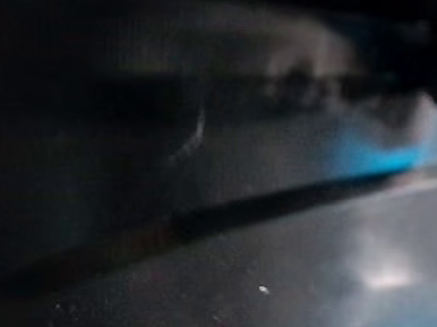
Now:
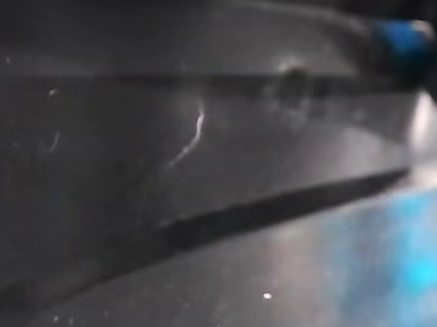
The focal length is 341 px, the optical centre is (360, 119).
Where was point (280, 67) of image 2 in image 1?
moved
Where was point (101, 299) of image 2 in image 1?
moved
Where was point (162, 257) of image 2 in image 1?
moved
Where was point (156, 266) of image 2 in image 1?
moved
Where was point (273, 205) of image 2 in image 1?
moved
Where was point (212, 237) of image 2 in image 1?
moved
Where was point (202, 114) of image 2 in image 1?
moved
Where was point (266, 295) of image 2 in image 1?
moved
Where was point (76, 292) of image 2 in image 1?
moved
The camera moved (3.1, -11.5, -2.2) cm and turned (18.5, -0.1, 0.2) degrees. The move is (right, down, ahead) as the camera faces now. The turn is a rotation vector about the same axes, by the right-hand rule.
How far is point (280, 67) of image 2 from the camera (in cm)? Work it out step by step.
Match in image 1: it moved, so can't triangulate
Depth ≈ 10.7 cm
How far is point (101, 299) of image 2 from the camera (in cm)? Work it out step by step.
Match in image 1: it moved, so can't triangulate
Depth ≈ 7.1 cm
